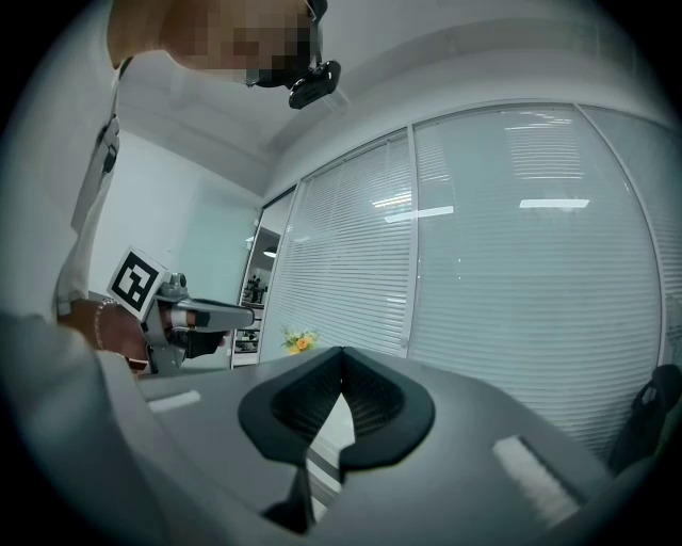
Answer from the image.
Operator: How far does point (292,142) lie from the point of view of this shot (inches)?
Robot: approx. 80.3 in
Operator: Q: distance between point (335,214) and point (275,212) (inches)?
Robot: approx. 53.3 in
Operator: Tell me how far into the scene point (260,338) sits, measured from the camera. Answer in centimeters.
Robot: approx. 116.8 cm
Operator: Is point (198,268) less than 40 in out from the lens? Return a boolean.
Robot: false
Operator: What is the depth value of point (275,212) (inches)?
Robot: approx. 77.6 in
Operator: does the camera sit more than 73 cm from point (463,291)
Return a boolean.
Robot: false
